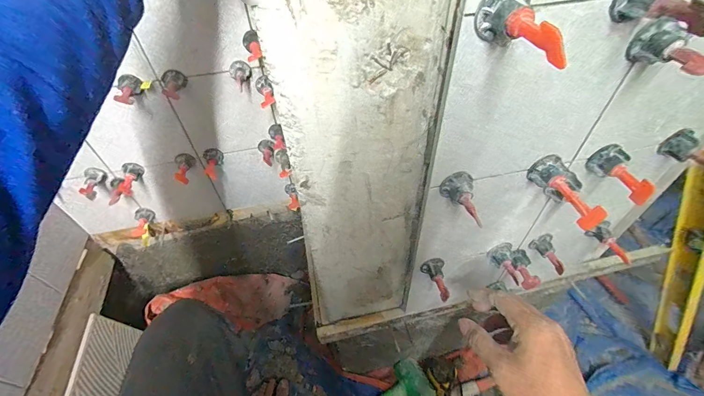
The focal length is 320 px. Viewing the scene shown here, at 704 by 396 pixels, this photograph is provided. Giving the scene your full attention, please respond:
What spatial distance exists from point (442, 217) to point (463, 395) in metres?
0.657

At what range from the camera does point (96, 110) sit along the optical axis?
0.262 metres

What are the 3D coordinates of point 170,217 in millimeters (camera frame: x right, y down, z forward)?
(-390, 42, 684)

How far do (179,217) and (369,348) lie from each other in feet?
1.829

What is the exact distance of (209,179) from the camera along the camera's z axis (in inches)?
24.60

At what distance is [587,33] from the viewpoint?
217mm

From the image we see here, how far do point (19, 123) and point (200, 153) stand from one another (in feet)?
1.266

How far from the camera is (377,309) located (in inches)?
20.63

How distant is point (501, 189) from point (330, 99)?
20.8cm

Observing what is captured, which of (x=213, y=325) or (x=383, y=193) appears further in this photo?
(x=213, y=325)

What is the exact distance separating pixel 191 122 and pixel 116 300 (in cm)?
57.5

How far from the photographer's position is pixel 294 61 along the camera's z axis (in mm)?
208

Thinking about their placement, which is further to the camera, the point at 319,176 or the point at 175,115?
the point at 175,115

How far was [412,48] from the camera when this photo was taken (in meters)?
0.219

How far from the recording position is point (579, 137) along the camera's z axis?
0.296m

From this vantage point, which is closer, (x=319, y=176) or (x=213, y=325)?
(x=319, y=176)

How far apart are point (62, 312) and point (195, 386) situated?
1.062ft

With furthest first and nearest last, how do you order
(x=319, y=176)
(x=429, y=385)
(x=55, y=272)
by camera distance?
(x=429, y=385) → (x=55, y=272) → (x=319, y=176)

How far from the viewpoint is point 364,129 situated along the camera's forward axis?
25.9cm

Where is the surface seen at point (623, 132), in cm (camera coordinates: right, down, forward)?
(26.0, -6.3, 30.5)

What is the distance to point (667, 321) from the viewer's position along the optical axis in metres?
0.750

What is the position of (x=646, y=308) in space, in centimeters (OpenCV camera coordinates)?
(77.7, 29.1, 84.2)

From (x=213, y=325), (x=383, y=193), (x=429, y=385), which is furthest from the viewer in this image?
(x=429, y=385)
